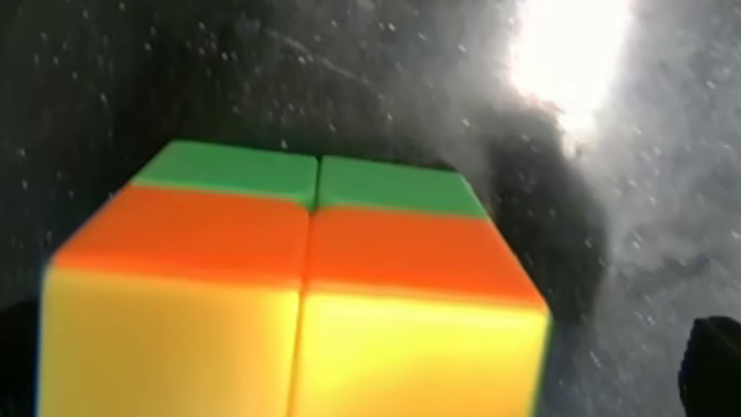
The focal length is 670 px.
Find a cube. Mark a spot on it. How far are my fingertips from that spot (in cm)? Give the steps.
Where the fingertips would meet: pixel (382, 316), depth ~ 9.9 cm
Cube: pixel (427, 321), depth ~ 7.0 cm
Forward = object depth - fingertip depth = 7.0 - 9.9 = -2.9 cm
Right of the fingertips ~ 0.5 cm
Down from the fingertips ~ -0.8 cm
Distance = sqrt(forward**2 + right**2 + down**2) = sqrt((-2.9)**2 + 0.5**2 + (-0.8)**2) = 3.0 cm
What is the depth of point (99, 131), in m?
0.12
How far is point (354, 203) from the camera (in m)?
0.10
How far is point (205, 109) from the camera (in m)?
0.12
